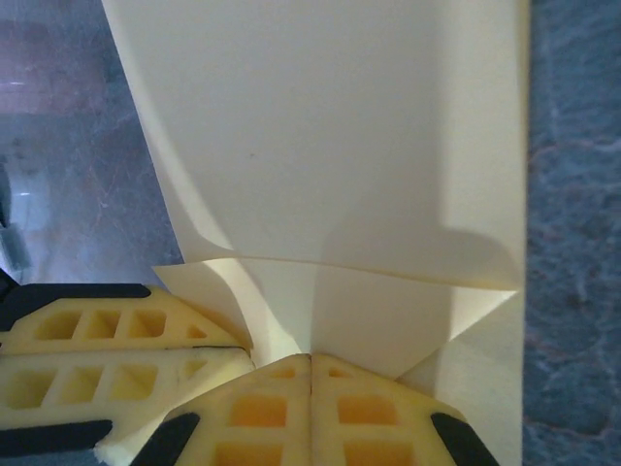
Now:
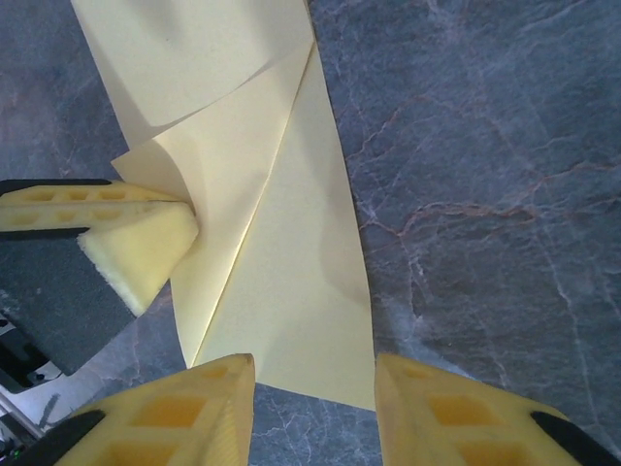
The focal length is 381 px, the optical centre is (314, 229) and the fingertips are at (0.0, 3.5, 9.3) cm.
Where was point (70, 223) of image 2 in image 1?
[87, 409]
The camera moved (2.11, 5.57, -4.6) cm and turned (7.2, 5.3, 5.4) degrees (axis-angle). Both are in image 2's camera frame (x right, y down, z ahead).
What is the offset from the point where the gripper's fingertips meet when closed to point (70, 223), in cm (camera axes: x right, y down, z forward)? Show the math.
Match in image 1: (87, 409)
Lens distortion: small
With the camera's turn undone = (87, 409) rotated by (-7.2, -5.3, -5.4) degrees = (39, 512)
Disparity in y = 512 − 223 = 289 px
Pixels from centre = 512 − 229 = 283 px
Depth = (focal length × move down − pixels from centre × move ahead) ÷ disparity = (381 × 5.57 − 283 × (-4.6)) ÷ 289 = (2122.17 − (-1301.8)) ÷ 289 = 3423.97 ÷ 289 = 11.8 cm
Right of the camera = (x − centre x) × depth ÷ focal length = (70 − 314) × 11.8 ÷ 381 = -7.6 cm
Down from the camera = (y − centre y) × depth ÷ focal length = (223 − 229) × 11.8 ÷ 381 = -0.2 cm
From the fingertips = (right, down, depth) − fingertips = (-7.6, -0.2, 11.8) − (0.0, 3.5, 9.3) = (-7.6, -3.7, 2.5) cm
Would the fingertips close on that exact spot? no
